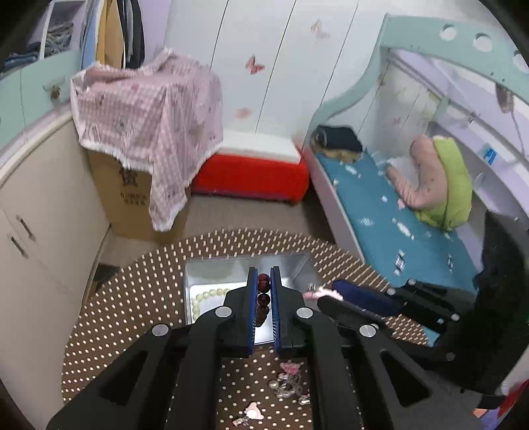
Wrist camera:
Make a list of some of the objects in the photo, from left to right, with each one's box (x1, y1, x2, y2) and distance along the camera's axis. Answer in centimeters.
1. pink checkered cloth: [70, 49, 223, 231]; 55.1 cm
2. brown cardboard box: [87, 150, 189, 244]; 80.9 cm
3. red storage box: [191, 154, 309, 204]; 124.1 cm
4. pale green bead bracelet: [191, 288, 229, 321]; 23.2 cm
5. pink hair clip: [280, 362, 301, 375]; 19.1 cm
6. pink hair clip: [303, 285, 344, 301]; 15.2 cm
7. dark folded clothing: [312, 125, 363, 153]; 121.2 cm

